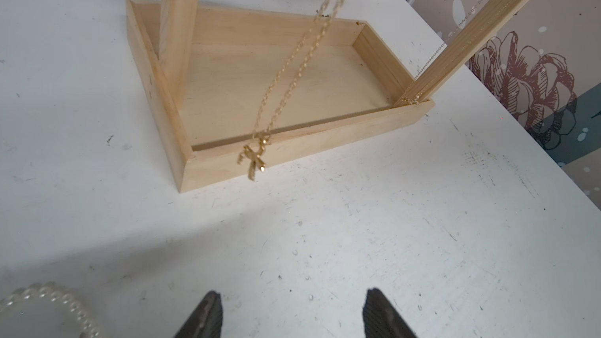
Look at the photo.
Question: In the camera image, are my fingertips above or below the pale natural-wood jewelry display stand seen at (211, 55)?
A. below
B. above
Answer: A.

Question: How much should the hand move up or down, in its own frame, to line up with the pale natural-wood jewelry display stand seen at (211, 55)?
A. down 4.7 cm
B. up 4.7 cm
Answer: B.

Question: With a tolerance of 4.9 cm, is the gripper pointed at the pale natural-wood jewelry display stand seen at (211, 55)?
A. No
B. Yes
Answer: A.

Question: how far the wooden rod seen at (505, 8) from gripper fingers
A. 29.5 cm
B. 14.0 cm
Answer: A.

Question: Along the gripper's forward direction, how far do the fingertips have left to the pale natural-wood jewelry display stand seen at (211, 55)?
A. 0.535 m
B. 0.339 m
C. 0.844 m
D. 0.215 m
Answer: D.

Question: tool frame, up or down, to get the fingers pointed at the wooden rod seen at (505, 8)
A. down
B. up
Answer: B.

